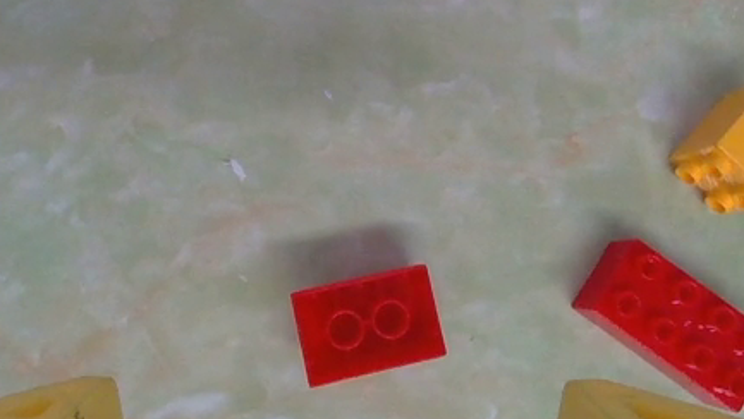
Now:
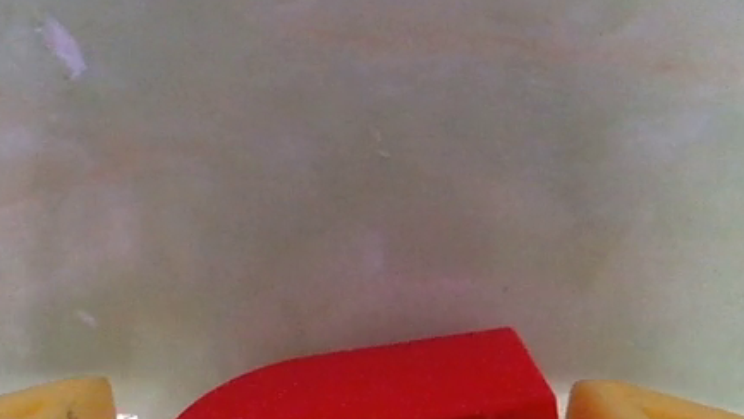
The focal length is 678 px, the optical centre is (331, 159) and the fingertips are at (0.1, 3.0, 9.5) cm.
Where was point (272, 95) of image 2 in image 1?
[316, 184]
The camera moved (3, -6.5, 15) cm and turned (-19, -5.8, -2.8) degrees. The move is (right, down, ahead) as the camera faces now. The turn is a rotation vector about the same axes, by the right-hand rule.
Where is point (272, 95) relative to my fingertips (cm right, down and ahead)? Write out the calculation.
In image 1: (316, 184)
Lens distortion: small
Corrected for the turn = (316, 184) rotated by (19, 5.8, 2.8) degrees = (391, -46)
Shift in y = -46 - 95 = -141 px
Pixels from centre = -46 - 159 = -205 px
Depth = (focal length · move down - pixels from centre · move ahead) / shift = (678 · (-6.5) - (-205) · 15) / (-141) = (-4407 - (-3075)) / (-141) = -1332 / (-141) = 9.4 cm
Right of the camera = (x - centre x) · depth / focal length = (272 - 331) · 9.4 / 678 = -0.8 cm
Down from the camera = (y - centre y) · depth / focal length = (95 - 159) · 9.4 / 678 = -0.9 cm
Offset = (right, down, depth) - fingertips = (-0.8, -0.9, 9.4) - (0.1, 3.0, 9.5) = (-0.9, -3.9, -0.1) cm
Between the fingers? no
